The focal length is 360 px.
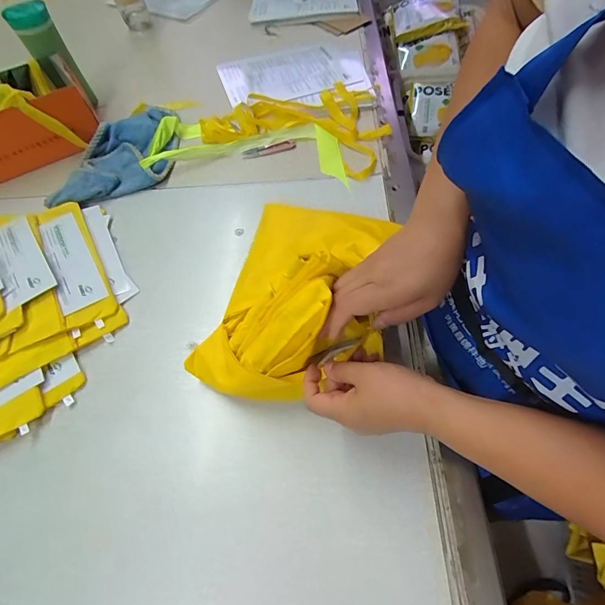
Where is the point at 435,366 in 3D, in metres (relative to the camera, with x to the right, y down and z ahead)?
(0.172, 0.082, 0.459)

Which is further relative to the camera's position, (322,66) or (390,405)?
(322,66)

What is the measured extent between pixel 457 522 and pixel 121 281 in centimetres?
53.6

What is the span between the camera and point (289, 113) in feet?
2.390

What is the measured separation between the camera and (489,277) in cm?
25.3

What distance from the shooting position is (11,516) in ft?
1.292

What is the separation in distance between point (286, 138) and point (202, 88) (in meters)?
0.945

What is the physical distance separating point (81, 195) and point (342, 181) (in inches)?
18.19

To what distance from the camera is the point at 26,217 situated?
0.624 meters

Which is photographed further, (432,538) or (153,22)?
(153,22)

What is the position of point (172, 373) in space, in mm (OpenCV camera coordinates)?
(-172, 94, 470)

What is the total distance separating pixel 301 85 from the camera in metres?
0.798

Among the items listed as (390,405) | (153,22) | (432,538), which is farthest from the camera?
(153,22)

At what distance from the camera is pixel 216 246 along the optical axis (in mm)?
580

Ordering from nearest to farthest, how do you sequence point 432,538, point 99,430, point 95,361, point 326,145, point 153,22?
1. point 432,538
2. point 99,430
3. point 95,361
4. point 326,145
5. point 153,22

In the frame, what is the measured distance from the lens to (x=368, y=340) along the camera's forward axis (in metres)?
0.382

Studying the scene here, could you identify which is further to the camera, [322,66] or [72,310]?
[322,66]

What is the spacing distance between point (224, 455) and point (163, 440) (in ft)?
0.258

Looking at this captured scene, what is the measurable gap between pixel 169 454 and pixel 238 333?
0.565ft

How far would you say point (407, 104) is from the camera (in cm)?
158.5

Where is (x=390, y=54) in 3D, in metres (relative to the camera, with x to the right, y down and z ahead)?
(0.448, -1.261, 1.805)

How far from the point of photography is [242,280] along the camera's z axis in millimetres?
464

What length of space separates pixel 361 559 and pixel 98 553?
0.277m
